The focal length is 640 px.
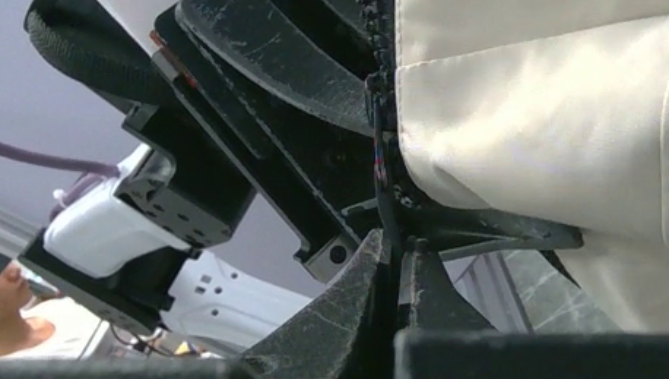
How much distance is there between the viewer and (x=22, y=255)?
20.20 inches

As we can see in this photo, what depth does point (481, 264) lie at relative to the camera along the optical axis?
80.8 centimetres

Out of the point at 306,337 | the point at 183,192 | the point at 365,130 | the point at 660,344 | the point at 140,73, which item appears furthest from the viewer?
the point at 183,192

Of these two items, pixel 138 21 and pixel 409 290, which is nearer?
pixel 409 290

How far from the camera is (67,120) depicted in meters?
0.771

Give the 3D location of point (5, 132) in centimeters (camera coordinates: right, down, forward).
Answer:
(-37.0, -6.6, 77.9)

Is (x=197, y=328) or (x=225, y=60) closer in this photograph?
(x=225, y=60)

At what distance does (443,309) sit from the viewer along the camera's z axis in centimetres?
9.7

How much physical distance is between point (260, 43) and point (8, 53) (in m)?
0.663

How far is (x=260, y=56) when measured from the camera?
0.178m

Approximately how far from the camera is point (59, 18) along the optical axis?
256 mm

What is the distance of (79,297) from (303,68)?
410mm

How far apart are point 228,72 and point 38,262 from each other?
1.248 feet

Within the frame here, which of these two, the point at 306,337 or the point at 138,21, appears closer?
the point at 306,337

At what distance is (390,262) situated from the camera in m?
0.126

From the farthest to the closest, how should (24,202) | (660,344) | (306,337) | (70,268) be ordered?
(24,202)
(70,268)
(306,337)
(660,344)

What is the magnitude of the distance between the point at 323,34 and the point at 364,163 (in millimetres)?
41

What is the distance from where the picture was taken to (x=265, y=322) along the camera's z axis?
534 millimetres

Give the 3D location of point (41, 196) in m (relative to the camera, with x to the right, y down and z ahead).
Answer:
(-0.343, 0.008, 0.811)

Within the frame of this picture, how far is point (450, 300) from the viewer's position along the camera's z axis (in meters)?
0.101

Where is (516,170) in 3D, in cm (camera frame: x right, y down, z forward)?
(3.9, -0.4, 13.3)

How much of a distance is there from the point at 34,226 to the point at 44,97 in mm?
163

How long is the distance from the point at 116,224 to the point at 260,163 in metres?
0.256
